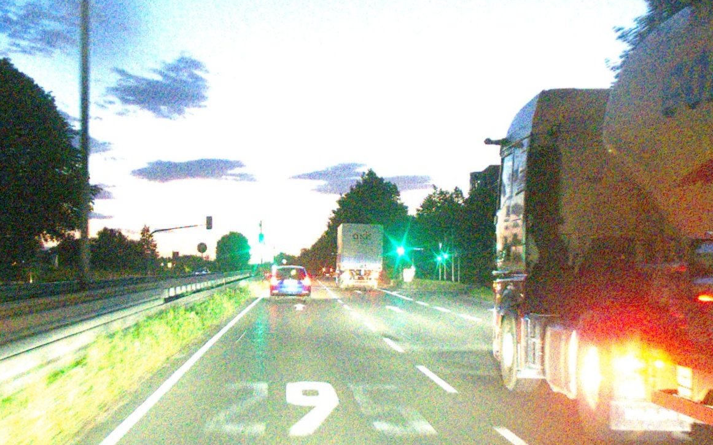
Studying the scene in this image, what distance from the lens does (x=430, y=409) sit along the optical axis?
10806 millimetres

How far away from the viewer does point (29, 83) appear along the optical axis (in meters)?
57.0

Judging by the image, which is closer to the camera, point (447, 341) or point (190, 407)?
point (190, 407)

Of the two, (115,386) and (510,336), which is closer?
(115,386)

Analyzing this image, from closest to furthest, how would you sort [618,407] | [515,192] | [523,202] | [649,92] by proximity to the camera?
1. [649,92]
2. [618,407]
3. [523,202]
4. [515,192]

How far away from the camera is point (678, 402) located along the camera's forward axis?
25.6 feet

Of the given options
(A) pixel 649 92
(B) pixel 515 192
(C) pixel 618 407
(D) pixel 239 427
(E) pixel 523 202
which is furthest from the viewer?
(B) pixel 515 192

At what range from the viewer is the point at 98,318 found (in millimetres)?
12451

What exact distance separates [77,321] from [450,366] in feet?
21.4

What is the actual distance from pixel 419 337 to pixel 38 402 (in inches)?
590

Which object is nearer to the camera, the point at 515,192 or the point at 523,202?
the point at 523,202

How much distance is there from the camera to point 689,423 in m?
7.85

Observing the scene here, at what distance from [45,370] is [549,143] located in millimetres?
5980

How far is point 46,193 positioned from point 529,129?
2026 inches

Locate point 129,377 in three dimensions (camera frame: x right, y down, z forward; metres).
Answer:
(-2.81, 1.84, 12.14)

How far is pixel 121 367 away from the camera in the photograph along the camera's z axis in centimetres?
1191

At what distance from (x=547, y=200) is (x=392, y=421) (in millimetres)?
3161

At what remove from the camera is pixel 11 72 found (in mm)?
55886

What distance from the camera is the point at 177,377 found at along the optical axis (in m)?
13.4

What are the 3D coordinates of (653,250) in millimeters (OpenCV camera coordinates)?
(3346, 301, 11358)

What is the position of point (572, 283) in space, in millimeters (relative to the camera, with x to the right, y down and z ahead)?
(2431, 656, 11305)

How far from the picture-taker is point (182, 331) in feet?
59.1

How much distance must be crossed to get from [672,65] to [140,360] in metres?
8.64
